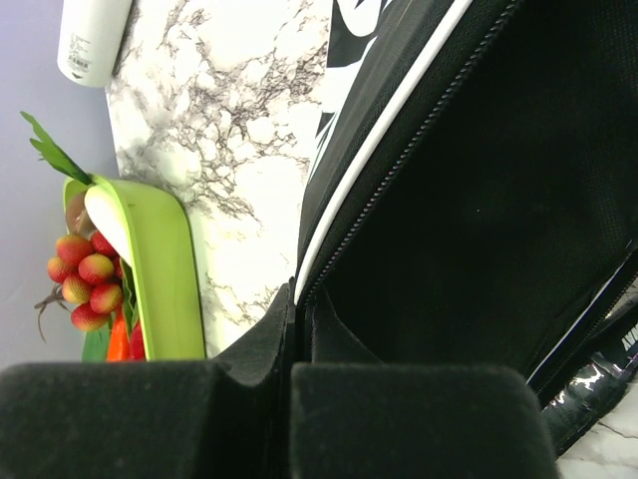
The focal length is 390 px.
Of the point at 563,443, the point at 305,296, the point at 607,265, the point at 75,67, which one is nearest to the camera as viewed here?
the point at 305,296

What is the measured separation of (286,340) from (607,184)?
0.533 feet

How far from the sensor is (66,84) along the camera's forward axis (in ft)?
1.93

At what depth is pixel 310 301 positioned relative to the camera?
119 millimetres

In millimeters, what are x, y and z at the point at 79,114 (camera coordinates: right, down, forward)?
(-377, -198, 603)

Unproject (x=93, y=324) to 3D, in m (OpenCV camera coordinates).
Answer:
(-0.285, 0.104, 0.483)

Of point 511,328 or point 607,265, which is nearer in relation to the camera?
point 607,265

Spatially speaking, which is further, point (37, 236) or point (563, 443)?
point (37, 236)

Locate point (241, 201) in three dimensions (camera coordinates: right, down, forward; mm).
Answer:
(-78, -39, 382)

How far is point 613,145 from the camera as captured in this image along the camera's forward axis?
16.5 cm

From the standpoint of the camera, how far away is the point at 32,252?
1.890ft

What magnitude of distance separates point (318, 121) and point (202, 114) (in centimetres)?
17.2

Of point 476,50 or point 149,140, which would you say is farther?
point 149,140

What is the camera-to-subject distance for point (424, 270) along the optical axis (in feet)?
0.74

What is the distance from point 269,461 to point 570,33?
0.19 m

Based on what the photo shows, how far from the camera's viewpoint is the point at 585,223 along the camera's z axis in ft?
0.59

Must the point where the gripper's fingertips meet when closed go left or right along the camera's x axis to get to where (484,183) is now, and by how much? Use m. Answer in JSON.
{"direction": "right", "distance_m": 0.089}

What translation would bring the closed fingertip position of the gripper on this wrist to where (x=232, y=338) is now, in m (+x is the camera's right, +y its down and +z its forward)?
(-0.095, 0.091, 0.297)

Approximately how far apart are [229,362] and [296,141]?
0.840 feet

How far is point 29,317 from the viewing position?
0.58 m

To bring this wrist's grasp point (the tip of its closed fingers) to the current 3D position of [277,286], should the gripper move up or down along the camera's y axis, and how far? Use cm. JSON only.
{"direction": "down", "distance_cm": 2.2}

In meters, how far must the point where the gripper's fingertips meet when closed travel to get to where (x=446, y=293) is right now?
0.11

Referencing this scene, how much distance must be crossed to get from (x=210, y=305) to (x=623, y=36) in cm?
43.5

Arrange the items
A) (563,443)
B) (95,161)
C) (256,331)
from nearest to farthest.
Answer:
(256,331) → (563,443) → (95,161)

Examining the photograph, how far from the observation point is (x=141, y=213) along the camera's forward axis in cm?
41.4

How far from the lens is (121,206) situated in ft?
1.31

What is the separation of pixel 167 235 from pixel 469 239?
0.34m
